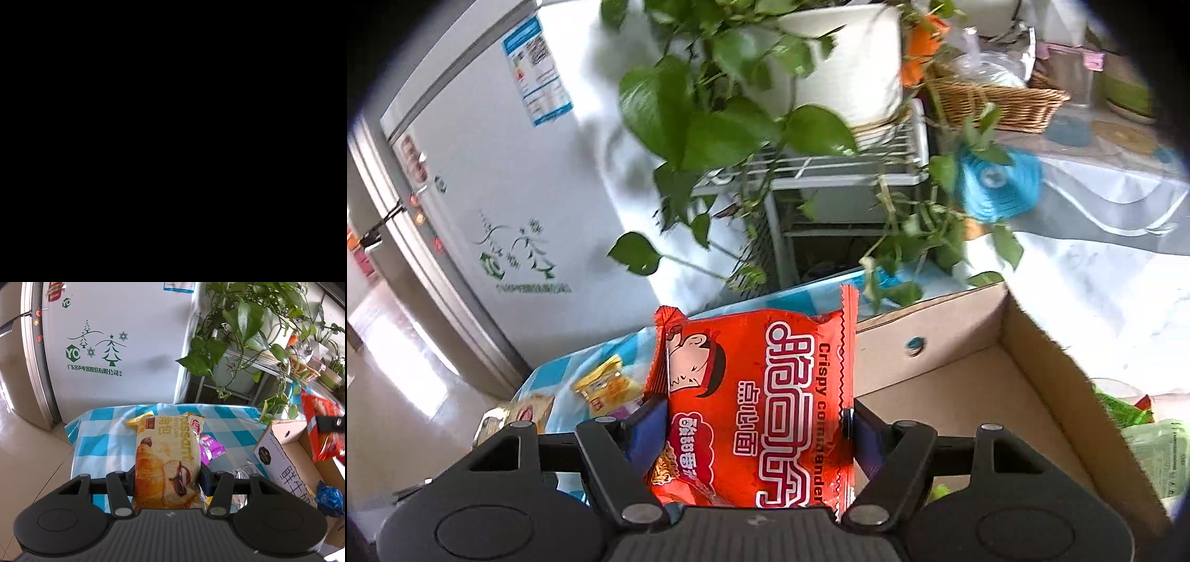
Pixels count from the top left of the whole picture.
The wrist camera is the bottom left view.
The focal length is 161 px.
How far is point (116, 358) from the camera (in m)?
0.375
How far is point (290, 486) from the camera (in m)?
0.205
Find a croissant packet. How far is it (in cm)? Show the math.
Position in the image: (166, 458)
Edges: (135, 460), (200, 463)
Apparent size = sqrt((200 - 135)^2 + (463 - 460)^2) = 65 px
Actual size: about 4.9 cm
Depth = focal length * actual size / apparent size = 161 * 4.9 / 65 = 12.1 cm
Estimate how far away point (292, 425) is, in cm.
29.6
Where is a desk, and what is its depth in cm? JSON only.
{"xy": [103, 446], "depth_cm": 28.1}
